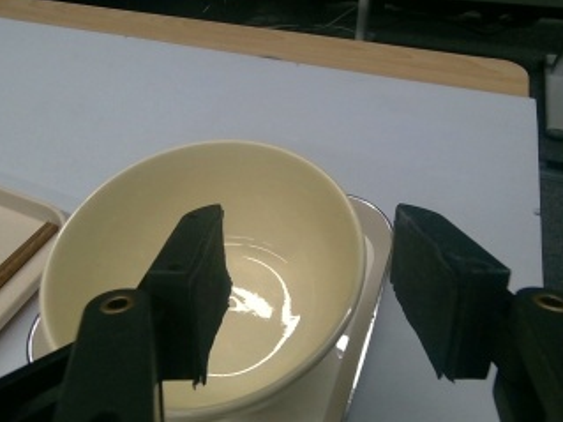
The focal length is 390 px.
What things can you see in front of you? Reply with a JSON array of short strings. ["cream bowl", "tray with a shiny metal rim", "pale tray at the left edge", "brown stick-like object", "table with a pale top", "black gripper fingers"]
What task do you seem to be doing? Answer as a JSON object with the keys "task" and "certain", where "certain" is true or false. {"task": "possibly reaching to grasp the rim of a bowl", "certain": false}
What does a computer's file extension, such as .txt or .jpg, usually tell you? It usually tells you what type of file it is.
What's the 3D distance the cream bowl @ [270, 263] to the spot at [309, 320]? 1.4 inches or so.
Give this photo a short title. Gripper Over a Cream Bowl
